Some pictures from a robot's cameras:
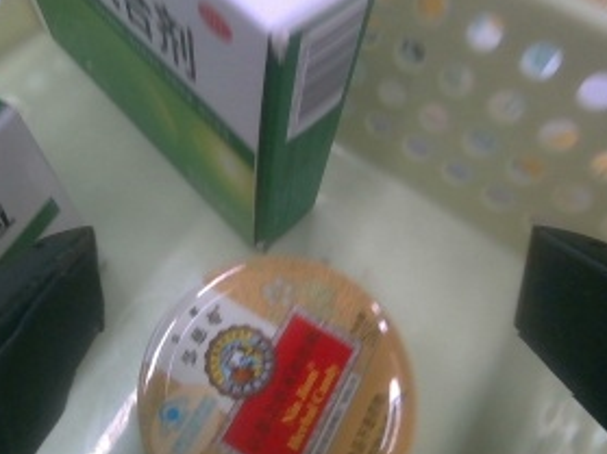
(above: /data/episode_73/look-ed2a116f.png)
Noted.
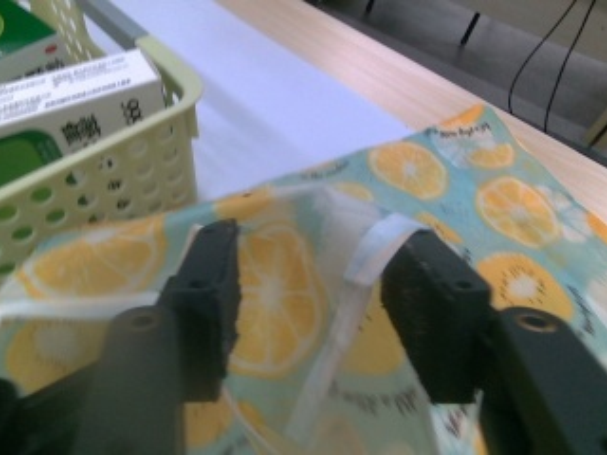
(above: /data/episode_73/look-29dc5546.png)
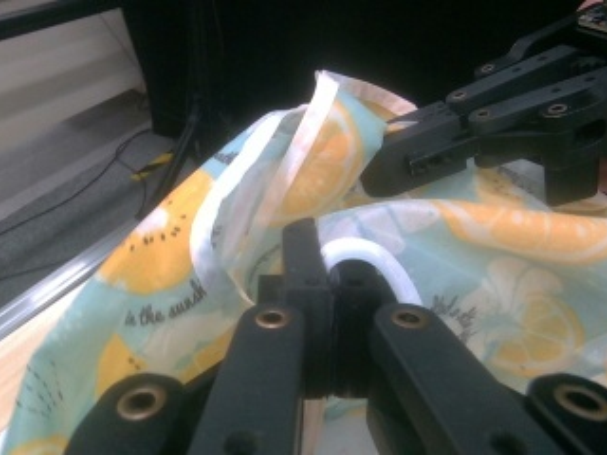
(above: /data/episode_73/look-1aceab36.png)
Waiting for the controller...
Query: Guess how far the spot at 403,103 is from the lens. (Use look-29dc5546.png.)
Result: Approximately 35.2 centimetres.
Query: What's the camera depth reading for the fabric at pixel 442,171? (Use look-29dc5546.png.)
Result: Approximately 27.1 centimetres.
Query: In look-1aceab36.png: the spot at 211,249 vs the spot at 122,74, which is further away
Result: The spot at 122,74.
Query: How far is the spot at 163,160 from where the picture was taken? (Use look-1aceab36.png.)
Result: Approximately 174.8 centimetres.
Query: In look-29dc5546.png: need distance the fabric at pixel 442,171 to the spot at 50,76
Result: Approximately 22.5 centimetres.
